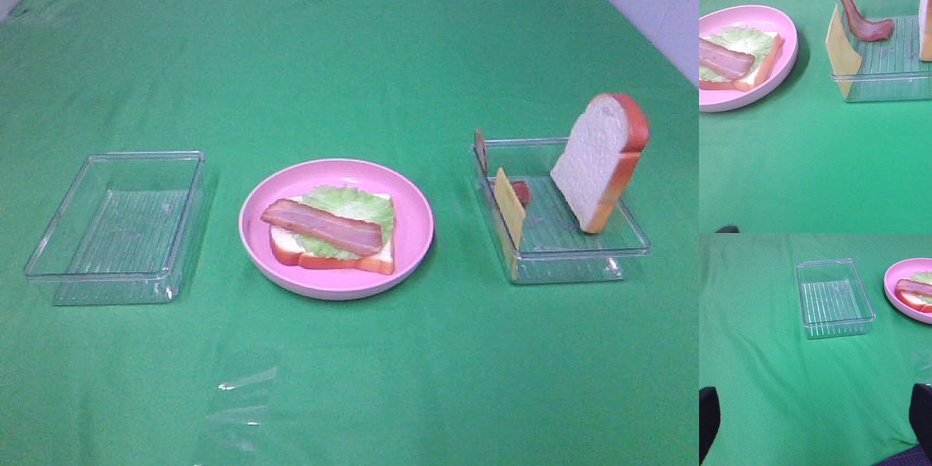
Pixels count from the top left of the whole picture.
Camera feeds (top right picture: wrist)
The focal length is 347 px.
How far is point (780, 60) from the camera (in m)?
0.501
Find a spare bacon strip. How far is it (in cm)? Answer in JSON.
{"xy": [869, 26], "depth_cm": 50.8}
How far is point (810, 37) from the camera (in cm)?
53.3
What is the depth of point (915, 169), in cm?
38.0
